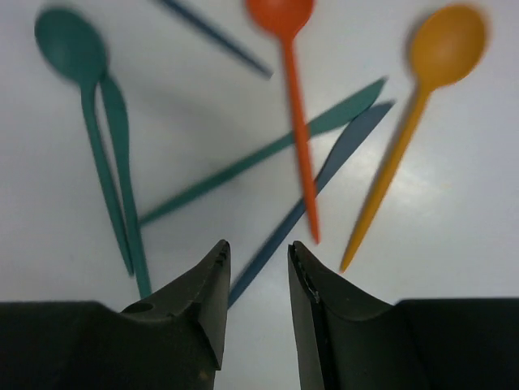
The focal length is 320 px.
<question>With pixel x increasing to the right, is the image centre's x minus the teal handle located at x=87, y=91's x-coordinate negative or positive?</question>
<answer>positive</answer>
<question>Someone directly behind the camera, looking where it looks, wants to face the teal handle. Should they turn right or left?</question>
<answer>left</answer>
